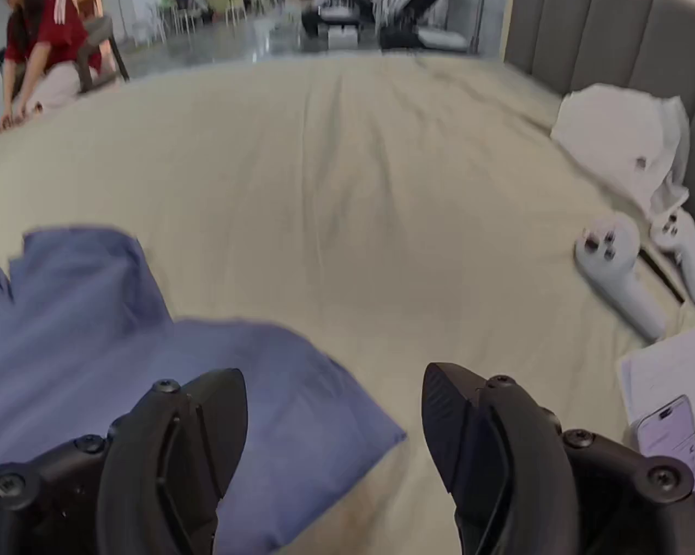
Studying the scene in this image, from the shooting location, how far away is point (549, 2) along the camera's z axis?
0.429 meters

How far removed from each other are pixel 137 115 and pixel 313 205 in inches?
18.64

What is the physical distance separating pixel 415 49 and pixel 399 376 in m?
2.380

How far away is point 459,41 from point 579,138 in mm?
2190

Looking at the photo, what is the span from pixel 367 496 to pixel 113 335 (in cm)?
21.0

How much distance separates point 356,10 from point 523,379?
13.456ft

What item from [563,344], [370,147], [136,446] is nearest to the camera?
[136,446]

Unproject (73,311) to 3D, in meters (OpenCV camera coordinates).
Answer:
(-0.226, 0.038, 0.192)

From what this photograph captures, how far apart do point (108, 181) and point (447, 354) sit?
43.6 centimetres

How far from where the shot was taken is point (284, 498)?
0.144 meters

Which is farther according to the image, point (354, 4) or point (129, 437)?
point (354, 4)

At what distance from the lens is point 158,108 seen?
0.473 meters

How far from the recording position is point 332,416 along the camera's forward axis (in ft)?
0.576

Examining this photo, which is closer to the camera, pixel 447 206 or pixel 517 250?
pixel 517 250

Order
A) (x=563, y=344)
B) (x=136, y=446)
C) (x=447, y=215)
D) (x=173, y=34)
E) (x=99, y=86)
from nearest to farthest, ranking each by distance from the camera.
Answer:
(x=136, y=446) < (x=563, y=344) < (x=447, y=215) < (x=99, y=86) < (x=173, y=34)

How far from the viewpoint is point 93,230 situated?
25.0cm

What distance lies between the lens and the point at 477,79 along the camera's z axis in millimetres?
560

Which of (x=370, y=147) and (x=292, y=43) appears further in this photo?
(x=292, y=43)

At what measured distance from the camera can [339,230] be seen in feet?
0.885

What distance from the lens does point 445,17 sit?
2.828 meters

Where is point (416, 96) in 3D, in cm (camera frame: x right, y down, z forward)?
(12.5, -31.3, 47.2)

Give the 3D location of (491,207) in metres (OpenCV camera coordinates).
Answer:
(0.149, -0.068, 0.293)

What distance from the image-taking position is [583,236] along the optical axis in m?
0.250
